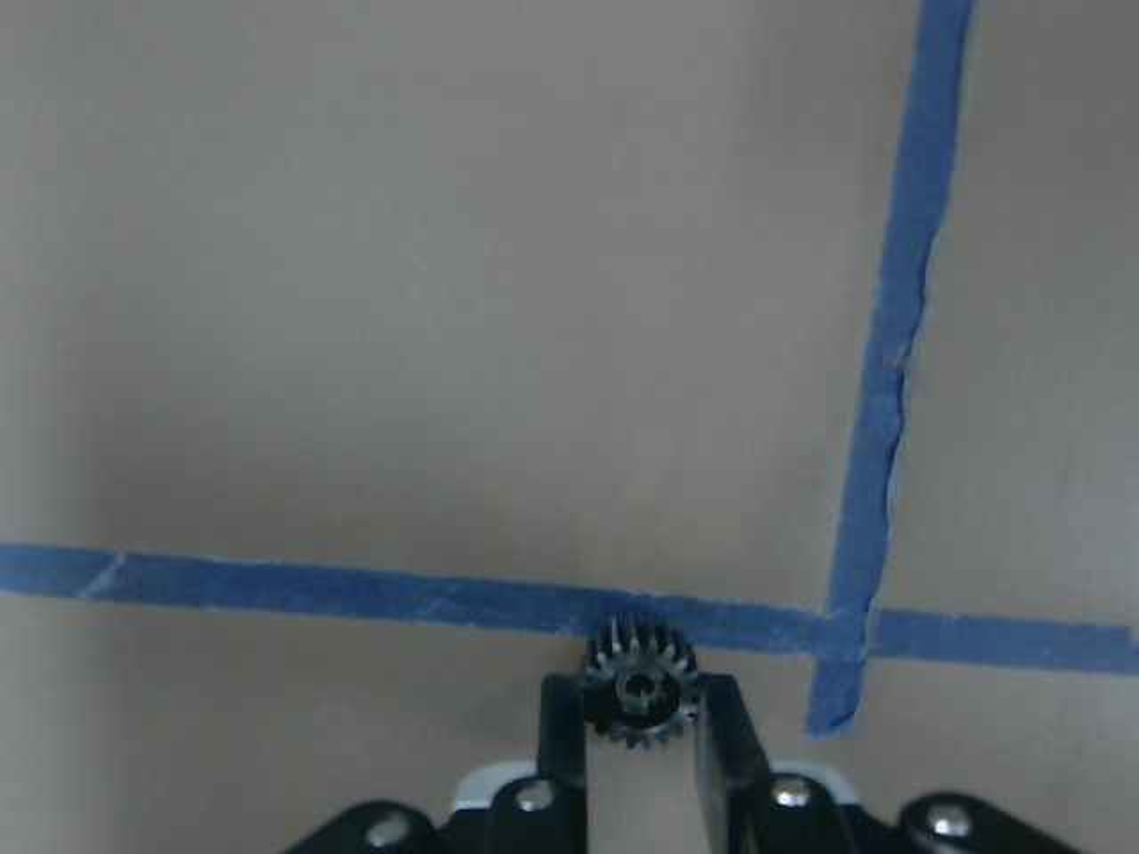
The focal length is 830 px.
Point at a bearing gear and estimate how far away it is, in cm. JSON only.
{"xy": [638, 680], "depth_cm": 14.8}
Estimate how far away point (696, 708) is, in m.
0.145
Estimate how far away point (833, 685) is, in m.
0.160
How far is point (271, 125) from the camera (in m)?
0.138
